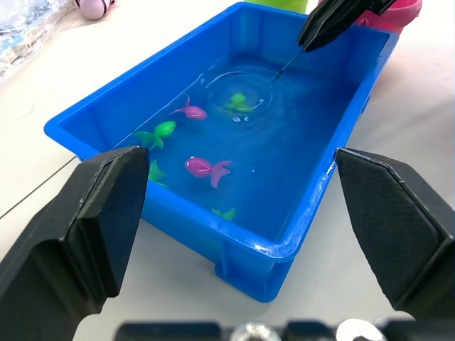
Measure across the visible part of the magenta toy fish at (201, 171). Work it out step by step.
Physical size ~ 3.1 cm
Endpoints: (188, 170), (225, 174)
Size in pixels = sqrt((225 - 188)**2 + (174 - 170)**2) = 37 px
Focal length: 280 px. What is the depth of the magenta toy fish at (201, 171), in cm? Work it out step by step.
Distance = focal length * physical size / size in pixels = 280 * 3.1 / 37 = 23.5 cm
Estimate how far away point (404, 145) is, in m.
0.279
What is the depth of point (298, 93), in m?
0.315
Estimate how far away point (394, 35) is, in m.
0.289
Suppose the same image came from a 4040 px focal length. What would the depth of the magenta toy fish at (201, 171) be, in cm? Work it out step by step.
Distance = focal length * physical size / size in pixels = 4040 * 3.1 / 37 = 338.5 cm
